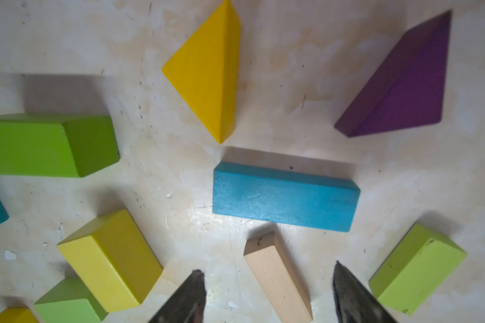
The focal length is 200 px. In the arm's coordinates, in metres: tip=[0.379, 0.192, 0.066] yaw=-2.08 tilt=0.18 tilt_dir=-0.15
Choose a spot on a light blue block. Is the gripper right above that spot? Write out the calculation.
Light blue block: at (257, 193)
Going straight down, the gripper lands at: (275, 220)
Gap right in the picture ≈ -0.011 m
Gap up in the picture ≈ 0.028 m
Picture right, in the arm's axes = (cos(yaw), sin(yaw)) = (cos(-2.08), sin(-2.08)) = (-0.487, -0.873)
Picture up, in the arm's axes = (-sin(yaw), cos(yaw)) = (0.873, -0.487)
Move = gap right · picture right + gap up · picture up = -0.011 · (-0.487, -0.873) + 0.028 · (0.873, -0.487) = (0.030, -0.004) m
Target = tip + move = (0.379, 0.192) + (0.030, -0.004) = (0.409, 0.188) m
Distance to move = √(0.030² + (-0.004)²) = 0.030 m
Lined up (within 0.02 m)? 0.030 ≥ 0.02, so no
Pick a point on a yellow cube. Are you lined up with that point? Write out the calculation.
Yellow cube: at (107, 252)
Going straight down, the gripper lands at: (275, 220)
Gap right in the picture ≈ -0.109 m
Gap up in the picture ≈ -0.010 m
Picture right, in the arm's axes = (cos(yaw), sin(yaw)) = (cos(-2.08), sin(-2.08)) = (-0.487, -0.873)
Picture up, in the arm's axes = (-sin(yaw), cos(yaw)) = (0.873, -0.487)
Move = gap right · picture right + gap up · picture up = -0.109 · (-0.487, -0.873) + (-0.010) · (0.873, -0.487) = (0.044, 0.100) m
Target = tip + move = (0.379, 0.192) + (0.044, 0.100) = (0.423, 0.292) m
Distance to move = √(0.044² + 0.100²) = 0.109 m
Lined up (within 0.02 m)? 0.109 ≥ 0.02, so no
